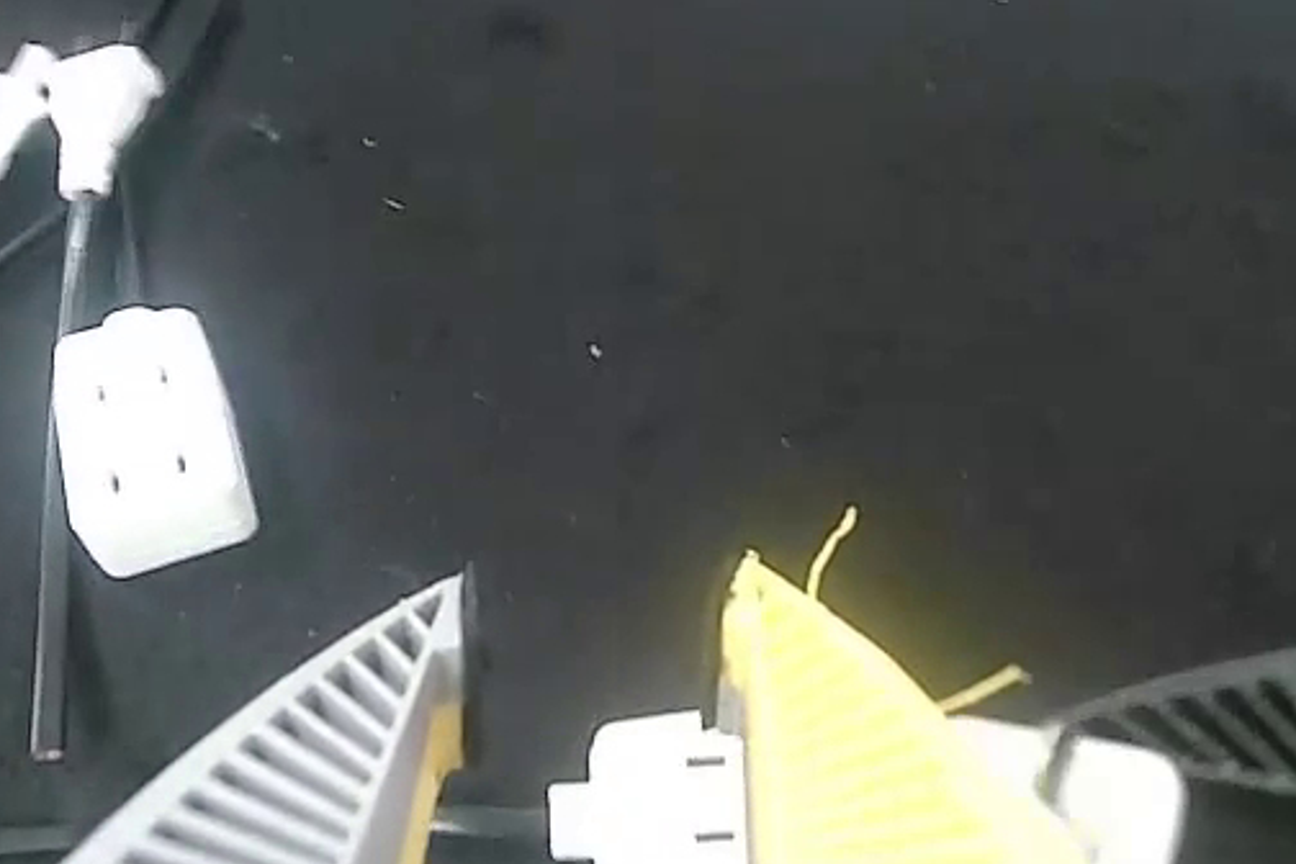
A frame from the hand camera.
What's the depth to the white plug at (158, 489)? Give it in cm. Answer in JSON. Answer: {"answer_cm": 22.4}
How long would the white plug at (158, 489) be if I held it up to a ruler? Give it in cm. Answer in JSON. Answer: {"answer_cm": 5.4}
